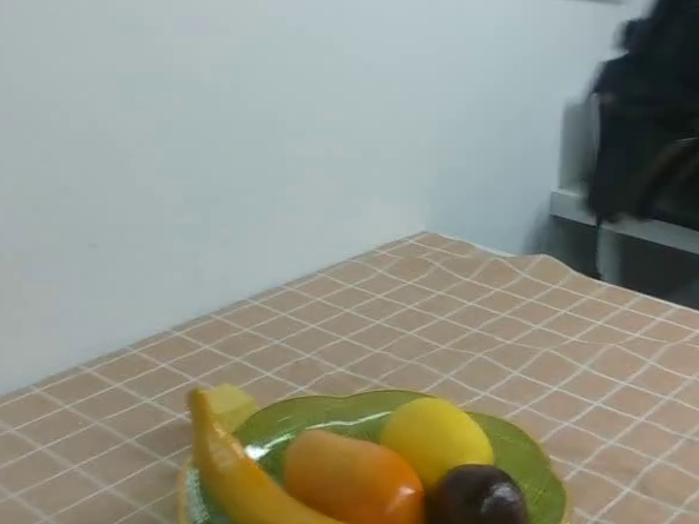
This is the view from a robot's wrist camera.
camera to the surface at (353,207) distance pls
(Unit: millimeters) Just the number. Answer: 1143
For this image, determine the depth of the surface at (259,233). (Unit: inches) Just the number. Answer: 41.5
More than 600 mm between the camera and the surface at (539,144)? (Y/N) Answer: Y
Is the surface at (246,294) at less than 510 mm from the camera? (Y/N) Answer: N
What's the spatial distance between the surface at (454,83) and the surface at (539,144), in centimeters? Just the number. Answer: 20.8
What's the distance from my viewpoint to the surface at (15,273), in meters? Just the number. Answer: 0.876
